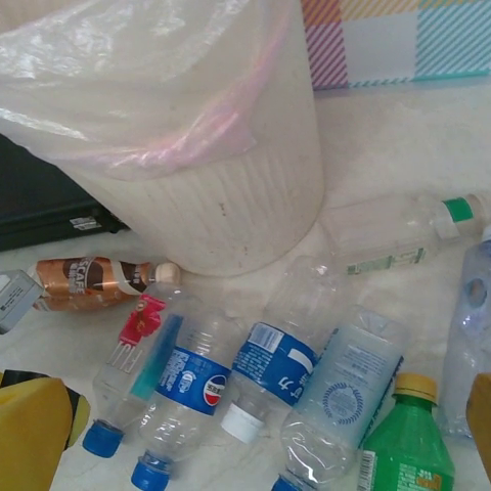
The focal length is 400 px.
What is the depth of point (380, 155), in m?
0.47
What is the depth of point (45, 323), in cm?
47.8
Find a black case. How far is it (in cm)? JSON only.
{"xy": [11, 194], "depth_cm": 51.9}
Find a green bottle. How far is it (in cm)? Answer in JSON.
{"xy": [404, 455], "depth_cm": 26.3}
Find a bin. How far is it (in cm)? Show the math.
Pixel: (235, 205)
Edge pixels: (9, 138), (318, 138)
Apparent size = 318 − 9 = 309 px
True size ≈ 24.9 cm
Depth = focal length × true size / apparent size = 400 × 24.9 / 309 = 32.2 cm
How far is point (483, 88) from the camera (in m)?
0.48
